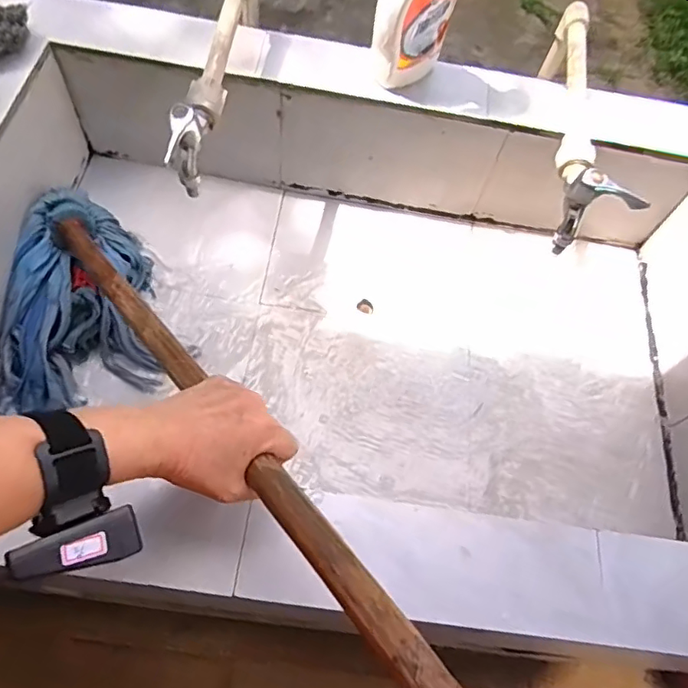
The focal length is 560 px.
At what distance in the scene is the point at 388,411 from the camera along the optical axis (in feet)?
2.360

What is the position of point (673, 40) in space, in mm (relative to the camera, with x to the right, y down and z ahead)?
(1221, -1120, 2094)

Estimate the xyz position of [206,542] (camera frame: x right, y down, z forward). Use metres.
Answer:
(-0.110, 0.159, 0.446)

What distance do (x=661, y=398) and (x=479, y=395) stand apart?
245 millimetres

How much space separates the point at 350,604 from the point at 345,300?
0.535 m

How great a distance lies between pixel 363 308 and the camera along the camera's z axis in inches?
31.55

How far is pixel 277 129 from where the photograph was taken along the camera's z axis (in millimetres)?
767

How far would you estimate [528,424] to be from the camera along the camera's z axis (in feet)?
2.375

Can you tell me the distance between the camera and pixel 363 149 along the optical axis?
0.785m

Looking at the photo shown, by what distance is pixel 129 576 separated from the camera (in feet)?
1.369

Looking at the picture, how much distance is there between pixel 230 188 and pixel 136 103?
6.68 inches

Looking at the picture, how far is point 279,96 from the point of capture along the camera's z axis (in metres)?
0.721

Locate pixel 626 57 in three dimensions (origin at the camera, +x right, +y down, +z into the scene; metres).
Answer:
(1.075, -1.091, 2.153)

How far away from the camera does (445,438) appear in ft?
2.334

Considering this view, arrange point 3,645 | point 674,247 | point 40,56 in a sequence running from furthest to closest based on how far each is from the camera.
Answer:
point 3,645, point 674,247, point 40,56

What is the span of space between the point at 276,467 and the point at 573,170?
16.74 inches

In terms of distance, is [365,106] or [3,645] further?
[3,645]

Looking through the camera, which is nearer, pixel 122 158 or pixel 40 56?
pixel 40 56

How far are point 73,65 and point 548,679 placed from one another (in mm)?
1327

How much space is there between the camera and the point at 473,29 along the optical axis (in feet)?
7.220

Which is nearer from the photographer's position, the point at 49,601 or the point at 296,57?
the point at 296,57

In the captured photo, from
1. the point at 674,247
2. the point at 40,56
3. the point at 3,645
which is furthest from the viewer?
the point at 3,645

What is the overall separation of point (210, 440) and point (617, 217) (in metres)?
0.729
